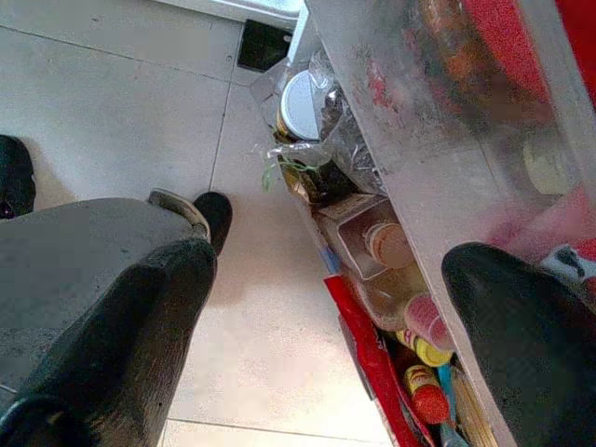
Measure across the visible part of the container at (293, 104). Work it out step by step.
True size ~ 6.4 cm
Endpoints: (290, 80), (299, 140)
Size in pixels = sqrt((299 - 290)**2 + (140 - 80)**2) = 61 px
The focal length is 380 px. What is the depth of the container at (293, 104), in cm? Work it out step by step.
Distance from the camera = focal length * true size / size in pixels = 380 * 6.4 / 61 = 39.9 cm
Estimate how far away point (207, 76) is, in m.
0.59
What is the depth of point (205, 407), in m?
0.66
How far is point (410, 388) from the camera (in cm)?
37.9
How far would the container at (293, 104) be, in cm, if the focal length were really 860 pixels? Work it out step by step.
Distance from the camera = focal length * true size / size in pixels = 860 * 6.4 / 61 = 90.2 cm
